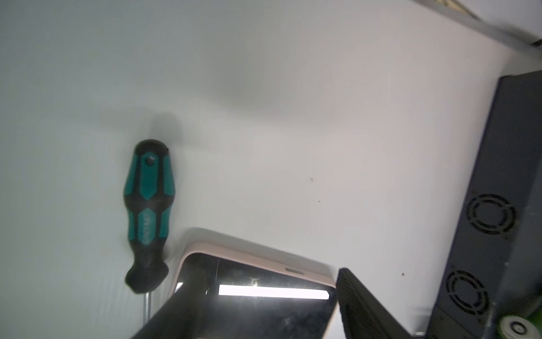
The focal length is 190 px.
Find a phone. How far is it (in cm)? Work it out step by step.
Position in the image: (268, 299)
Edges: (172, 282), (328, 325)
Apparent span = sqrt((328 - 172)^2 + (325 - 282)^2) = 162 px
Real span: about 14.9 cm
Depth = focal length * real span / apparent span = 190 * 14.9 / 162 = 17.5 cm
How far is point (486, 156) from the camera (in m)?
0.194
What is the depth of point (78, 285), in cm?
14.6
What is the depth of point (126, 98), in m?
0.135
